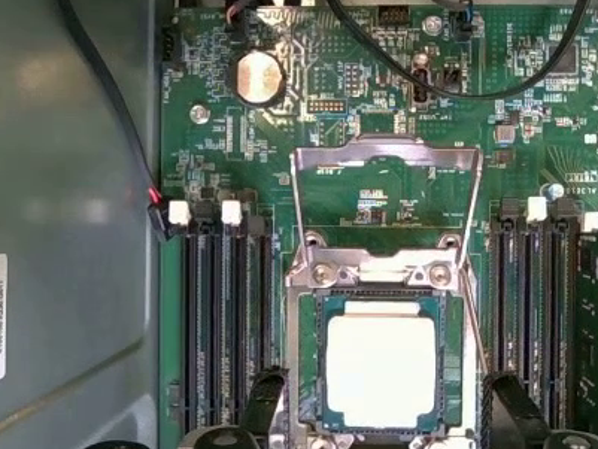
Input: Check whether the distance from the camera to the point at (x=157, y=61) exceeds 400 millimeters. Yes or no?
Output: No.
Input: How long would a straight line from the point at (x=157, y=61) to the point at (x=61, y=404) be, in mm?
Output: 137 millimeters.
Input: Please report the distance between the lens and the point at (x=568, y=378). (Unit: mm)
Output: 227 millimeters.
